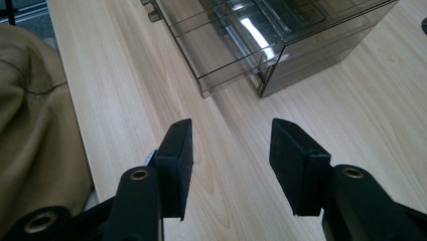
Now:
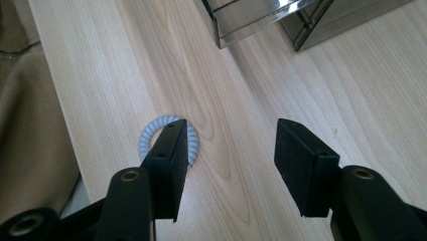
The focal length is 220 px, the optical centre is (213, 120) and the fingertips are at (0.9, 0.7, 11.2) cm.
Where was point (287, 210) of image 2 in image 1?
[258, 216]
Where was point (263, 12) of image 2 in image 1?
[238, 72]
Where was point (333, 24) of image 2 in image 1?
[286, 78]
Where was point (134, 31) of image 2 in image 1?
[141, 83]
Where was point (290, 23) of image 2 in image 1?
[255, 79]
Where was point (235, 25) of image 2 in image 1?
[217, 81]
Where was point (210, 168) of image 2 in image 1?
[198, 184]
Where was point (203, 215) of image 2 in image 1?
[193, 222]
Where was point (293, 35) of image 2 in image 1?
[257, 86]
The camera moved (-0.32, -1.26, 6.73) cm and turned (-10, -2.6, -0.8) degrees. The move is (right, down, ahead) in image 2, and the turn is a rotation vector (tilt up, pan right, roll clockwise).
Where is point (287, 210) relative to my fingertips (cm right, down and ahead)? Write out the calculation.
Match in image 1: (258, 216)
Lens distortion: small
Corrected for the turn = (258, 216) rotated by (10, 2.6, 0.8) degrees = (265, 174)
Parallax in y = 174 - 210 = -36 px
Pixels from centre = 174 - 120 = 54 px
Depth = (focal length * move down - pixels from centre * move ahead) / parallax = (220 * (-1.26) - 54 * 6.73) / (-36) = (-277.2 - 363.42) / (-36) = -640.62 / (-36) = 17.8 cm
Right of the camera ~ 6.1 cm
Down from the camera ~ 7.4 cm
From the fingertips = (right, down, depth) - fingertips = (6.1, 7.4, 17.8) - (0.9, 0.7, 11.2) = (5.2, 6.7, 6.6) cm
Is that point where the fingertips would close? no
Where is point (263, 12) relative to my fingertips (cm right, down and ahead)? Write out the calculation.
Match in image 1: (238, 72)
Lens distortion: too large to triangulate
Depth ~ 12.4 cm
Right of the camera = (x - centre x) * depth / focal length = (263 - 213) * 12.4 / 220 = 2.8 cm
Down from the camera = (y - centre y) * depth / focal length = (12 - 120) * 12.4 / 220 = -6.1 cm
From the fingertips = (right, down, depth) - fingertips = (2.8, -6.1, 12.4) - (0.9, 0.7, 11.2) = (1.9, -6.8, 1.2) cm
Is that point where the fingertips would close? no
